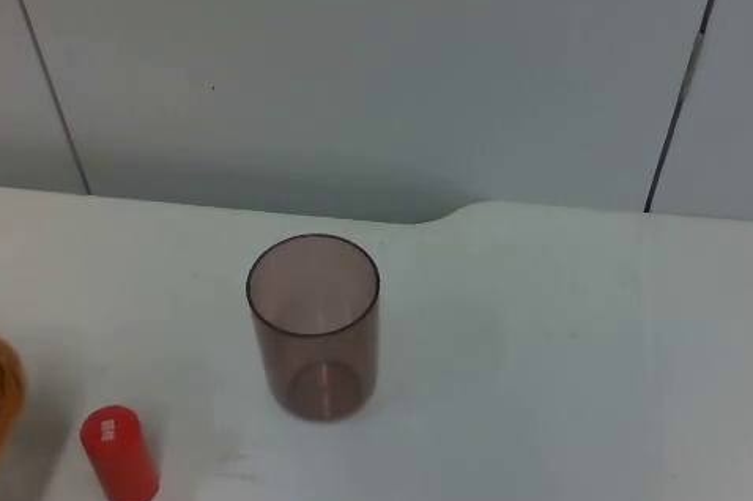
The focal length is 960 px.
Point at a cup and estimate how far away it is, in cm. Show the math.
Position in the image: (315, 282)
Opposite edges: (312, 235), (312, 418)
Span in the image = 418 - 235 = 183 px
True span: about 10.6 cm
Distance from the camera = focal length * true span / span in the image = 960 * 10.6 / 183 = 55.6 cm
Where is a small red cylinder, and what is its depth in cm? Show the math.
Position in the image: (112, 437)
Opposite edges: (94, 467), (147, 448)
Span in the image = sqrt((147 - 94)^2 + (467 - 448)^2) = 56 px
True span: about 2.7 cm
Distance from the camera = focal length * true span / span in the image = 960 * 2.7 / 56 = 46.3 cm
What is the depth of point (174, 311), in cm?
61.8
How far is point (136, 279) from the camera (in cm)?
63.5
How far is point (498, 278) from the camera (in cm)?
63.4
